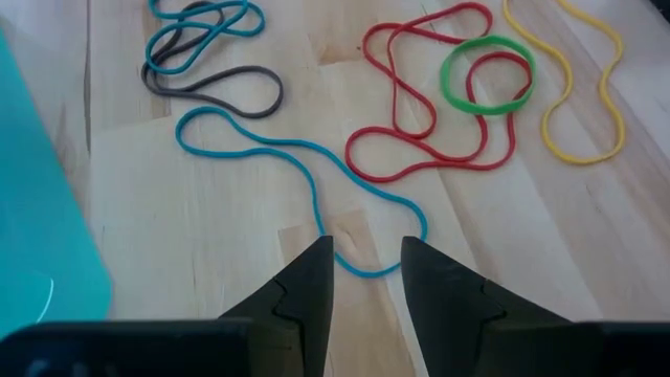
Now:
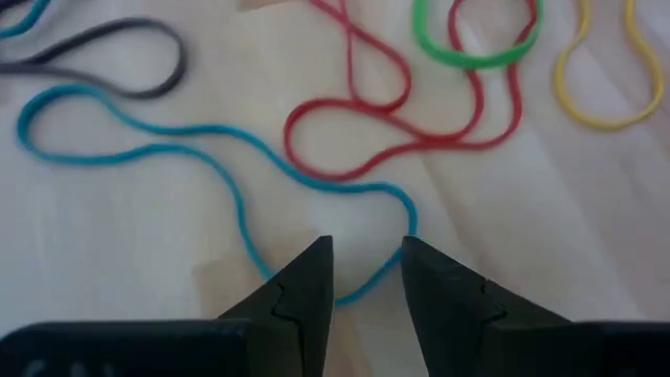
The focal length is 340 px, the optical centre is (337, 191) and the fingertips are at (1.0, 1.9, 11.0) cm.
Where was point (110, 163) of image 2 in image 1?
[231, 158]
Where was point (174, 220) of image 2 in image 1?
[269, 198]
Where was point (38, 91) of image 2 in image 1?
[189, 109]
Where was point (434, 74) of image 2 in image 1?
[453, 116]
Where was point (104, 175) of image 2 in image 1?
[226, 166]
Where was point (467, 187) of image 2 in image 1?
[470, 196]
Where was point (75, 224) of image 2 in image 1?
[206, 195]
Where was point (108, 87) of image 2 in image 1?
[231, 109]
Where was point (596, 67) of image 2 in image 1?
[574, 120]
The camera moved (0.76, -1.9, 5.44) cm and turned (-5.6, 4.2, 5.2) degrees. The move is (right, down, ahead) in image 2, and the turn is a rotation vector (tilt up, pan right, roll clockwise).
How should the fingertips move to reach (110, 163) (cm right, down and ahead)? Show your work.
Same point in image 1: (231, 158)
Lens distortion: small
Without the rotation = (231, 158) rotated by (5.6, -4.2, -5.2) degrees = (197, 134)
Shift in x = 197 - 110 = 87 px
Pixels from centre = 197 - 337 = -140 px
Depth = (focal length * move right - pixels from centre * move ahead) / shift = (340 * 0.76 - (-140) * 5.44) / 87 = (258.4 - (-761.6)) / 87 = 1020 / 87 = 11.7 cm
Right of the camera = (x - centre x) * depth / focal length = (110 - 337) * 11.7 / 340 = -7.8 cm
Down from the camera = (y - centre y) * depth / focal length = (163 - 191) * 11.7 / 340 = -1.0 cm
Offset = (right, down, depth) - fingertips = (-7.8, -1.0, 11.7) - (1.0, 1.9, 11.0) = (-8.8, -2.9, 0.7) cm
Would the fingertips close on that exact spot? no
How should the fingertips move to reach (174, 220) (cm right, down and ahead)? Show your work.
Same point in image 1: (269, 198)
Lens distortion: small
Without the rotation = (269, 198) rotated by (5.6, -4.2, -5.2) degrees = (242, 172)
Shift in x = 242 - 174 = 68 px
Pixels from centre = 242 - 337 = -95 px
Depth = (focal length * move right - pixels from centre * move ahead) / shift = (340 * 0.76 - (-95) * 5.44) / 68 = (258.4 - (-516.8)) / 68 = 775.2 / 68 = 11.4 cm
Right of the camera = (x - centre x) * depth / focal length = (174 - 337) * 11.4 / 340 = -5.5 cm
Down from the camera = (y - centre y) * depth / focal length = (220 - 191) * 11.4 / 340 = 1.0 cm
Offset = (right, down, depth) - fingertips = (-5.5, 1.0, 11.4) - (1.0, 1.9, 11.0) = (-6.5, -0.9, 0.4) cm
Would the fingertips close on that exact spot? no
